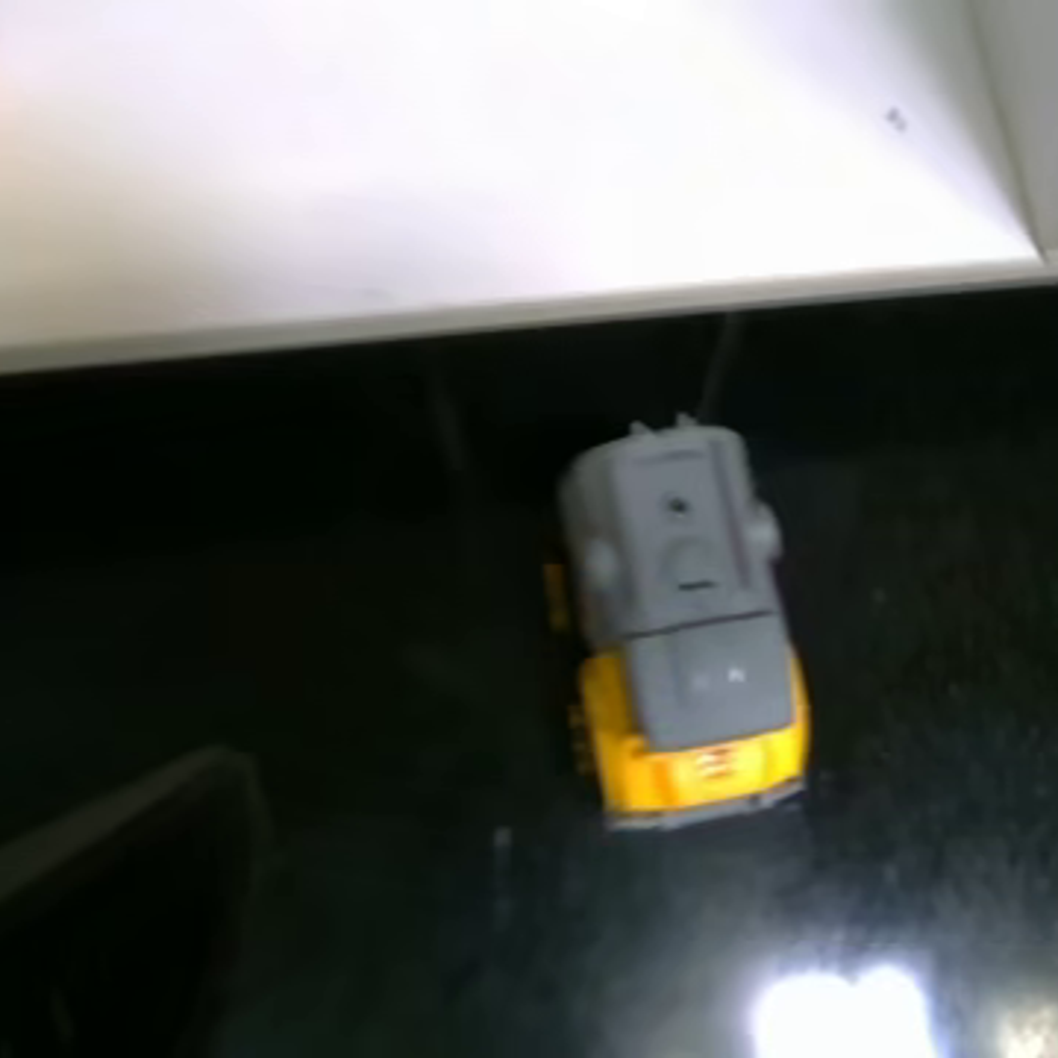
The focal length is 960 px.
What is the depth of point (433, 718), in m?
0.283
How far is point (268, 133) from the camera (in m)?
0.223
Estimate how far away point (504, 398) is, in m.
0.312
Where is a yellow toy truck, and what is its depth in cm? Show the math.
Pixel: (695, 706)
Opposite edges: (585, 638), (780, 607)
Span in the image = sqrt((780 - 585)**2 + (638 - 607)**2) = 197 px
Physical span ~ 4.9 cm
Distance from the camera = focal length * physical span / span in the image = 960 * 4.9 / 197 = 23.9 cm
